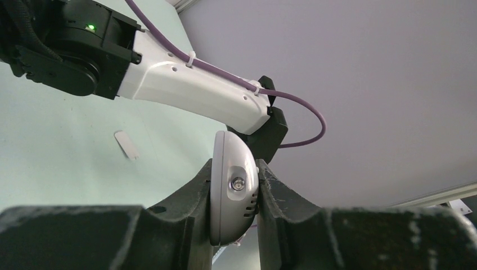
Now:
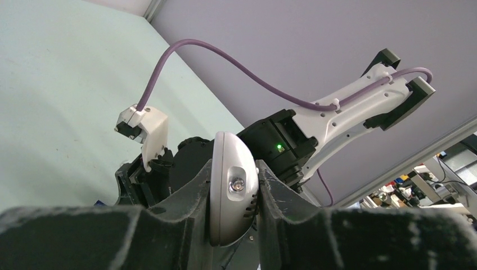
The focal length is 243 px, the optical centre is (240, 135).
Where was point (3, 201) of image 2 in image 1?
[5, 129]
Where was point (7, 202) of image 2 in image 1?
[8, 130]
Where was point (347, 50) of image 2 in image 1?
[343, 101]
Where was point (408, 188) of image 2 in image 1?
hidden
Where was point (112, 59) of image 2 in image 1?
hidden
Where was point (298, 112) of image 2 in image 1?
moved
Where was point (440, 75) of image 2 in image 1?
[411, 150]
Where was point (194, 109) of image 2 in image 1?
hidden
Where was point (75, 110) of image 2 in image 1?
hidden
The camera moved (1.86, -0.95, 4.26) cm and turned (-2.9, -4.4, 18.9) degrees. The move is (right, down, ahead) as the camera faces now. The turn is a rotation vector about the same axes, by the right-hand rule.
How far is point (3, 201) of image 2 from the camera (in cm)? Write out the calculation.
In image 1: (5, 129)
Lens distortion: small
Corrected for the turn = (5, 129) rotated by (2.9, 4.4, -18.9) degrees = (47, 186)
Shift in x = 47 - 3 = 44 px
Pixels from centre = 47 - 240 = -193 px
Depth = (focal length * move right - pixels from centre * move ahead) / shift = (243 * 1.86 - (-193) * 4.26) / 44 = (451.98 - (-822.18)) / 44 = 1274.16 / 44 = 29.0 cm
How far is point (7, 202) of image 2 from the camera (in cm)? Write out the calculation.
In image 1: (8, 130)
Lens distortion: small
Corrected for the turn = (8, 130) rotated by (2.9, 4.4, -18.9) degrees = (50, 186)
Shift in x = 50 - 7 = 43 px
Pixels from centre = 50 - 240 = -190 px
Depth = (focal length * move right - pixels from centre * move ahead) / shift = (243 * 1.86 - (-190) * 4.26) / 43 = (451.98 - (-809.4)) / 43 = 1261.38 / 43 = 29.3 cm
